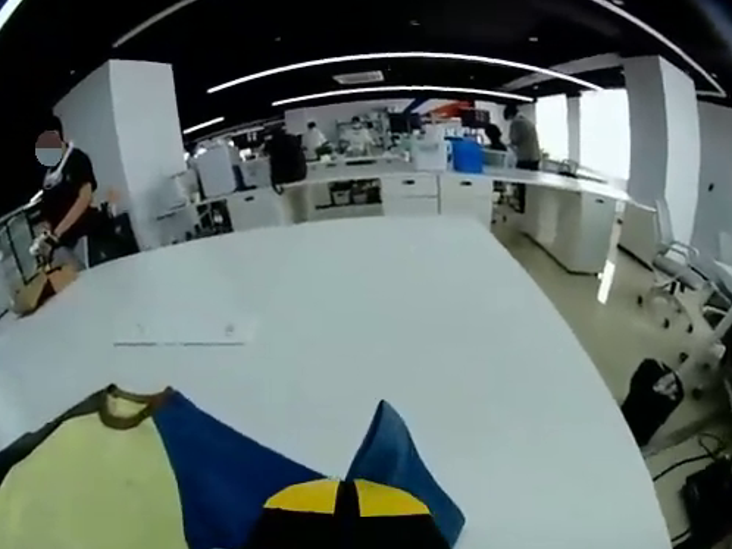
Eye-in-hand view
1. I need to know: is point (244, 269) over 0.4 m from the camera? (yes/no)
yes
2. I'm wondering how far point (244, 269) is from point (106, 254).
1.27 m
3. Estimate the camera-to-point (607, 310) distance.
1.77 m
